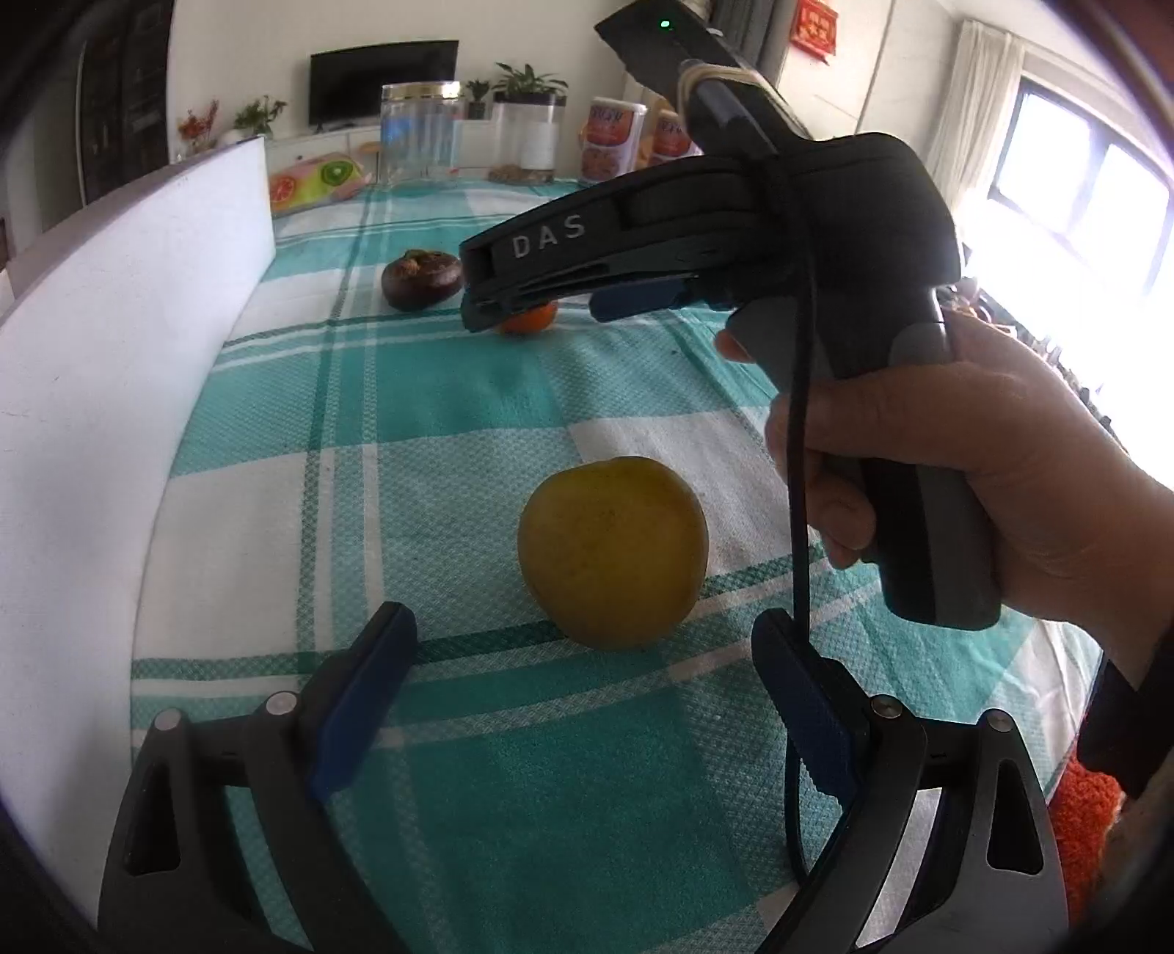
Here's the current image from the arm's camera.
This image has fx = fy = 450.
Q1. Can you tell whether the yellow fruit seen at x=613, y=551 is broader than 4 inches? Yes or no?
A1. no

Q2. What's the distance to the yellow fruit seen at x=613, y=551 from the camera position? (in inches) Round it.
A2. 4 inches

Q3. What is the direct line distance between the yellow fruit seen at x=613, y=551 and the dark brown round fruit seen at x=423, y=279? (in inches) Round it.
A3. 7 inches

